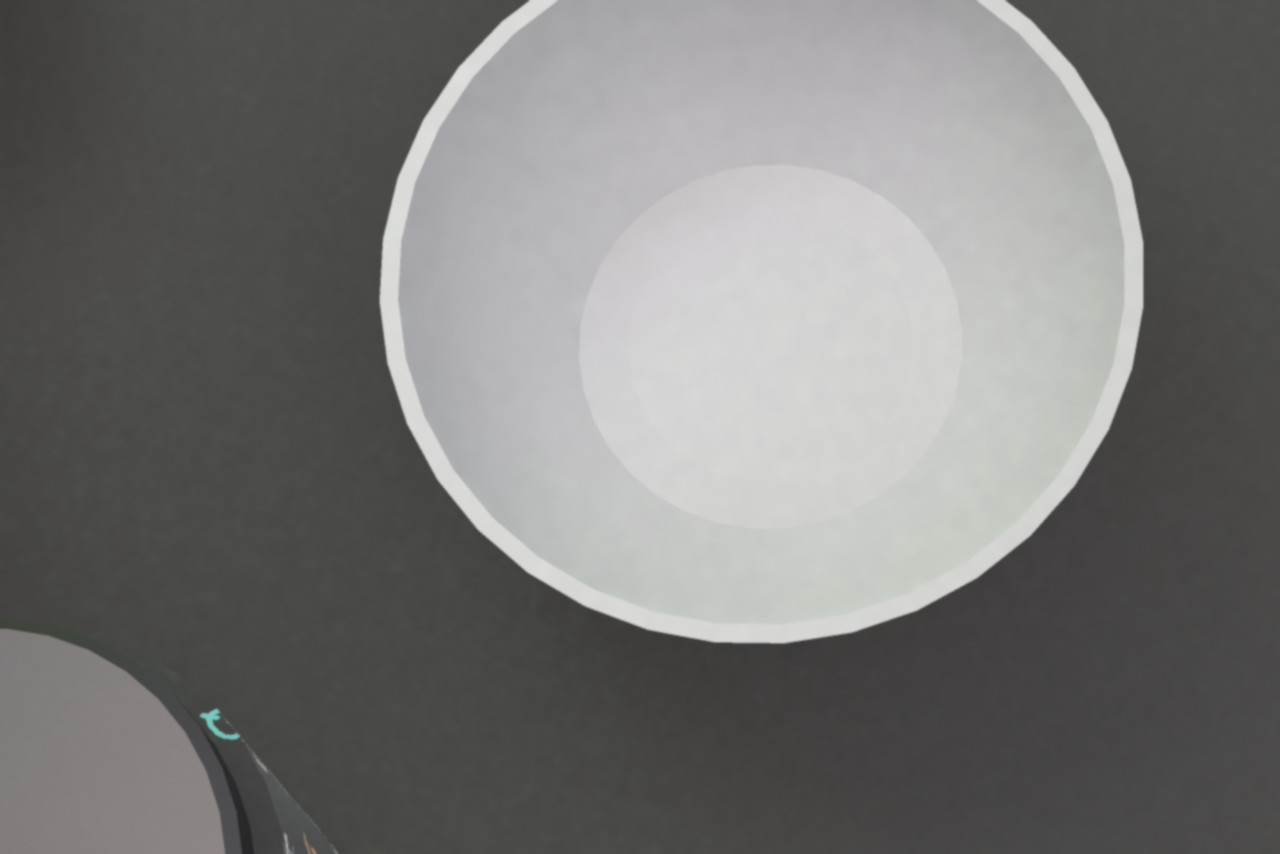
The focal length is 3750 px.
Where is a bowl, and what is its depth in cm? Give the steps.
Location: (761, 301)
Edge pixels: (383, 321), (1139, 321)
Span in the image = 1139 − 383 = 756 px
Physical span ≈ 12.3 cm
Distance from the camera = focal length × physical span ÷ span in the image = 3750 × 12.3 ÷ 756 = 61.0 cm
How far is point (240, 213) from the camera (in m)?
0.670
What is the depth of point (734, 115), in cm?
65.6
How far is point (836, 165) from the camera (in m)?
0.657
